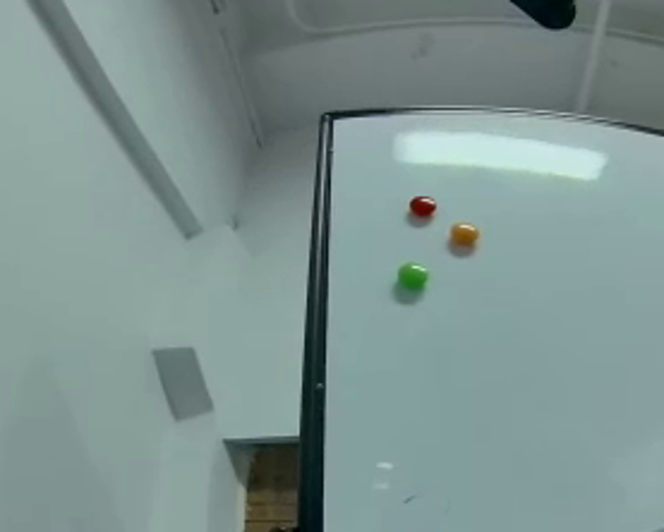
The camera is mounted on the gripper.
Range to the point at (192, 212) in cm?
122.5
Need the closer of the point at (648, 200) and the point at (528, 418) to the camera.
point at (528, 418)
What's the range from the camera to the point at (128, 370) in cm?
84.2
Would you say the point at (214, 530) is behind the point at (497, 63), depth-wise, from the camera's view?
no
